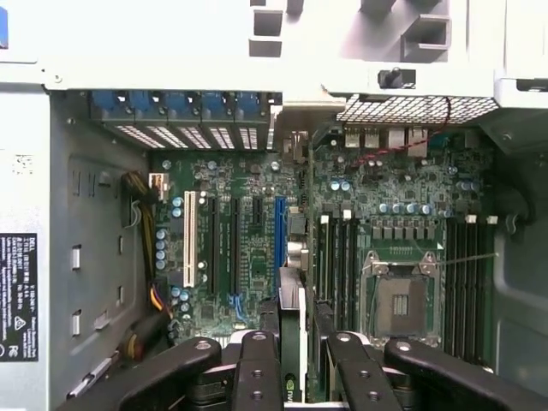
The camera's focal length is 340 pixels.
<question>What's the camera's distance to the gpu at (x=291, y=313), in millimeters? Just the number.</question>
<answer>137</answer>
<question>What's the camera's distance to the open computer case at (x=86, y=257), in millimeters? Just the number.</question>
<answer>204</answer>
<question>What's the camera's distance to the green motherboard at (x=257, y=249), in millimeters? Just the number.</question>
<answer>314</answer>
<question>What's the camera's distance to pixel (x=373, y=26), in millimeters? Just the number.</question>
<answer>332</answer>
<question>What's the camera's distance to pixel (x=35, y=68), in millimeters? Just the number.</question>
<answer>163</answer>
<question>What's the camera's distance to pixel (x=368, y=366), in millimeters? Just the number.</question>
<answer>87</answer>
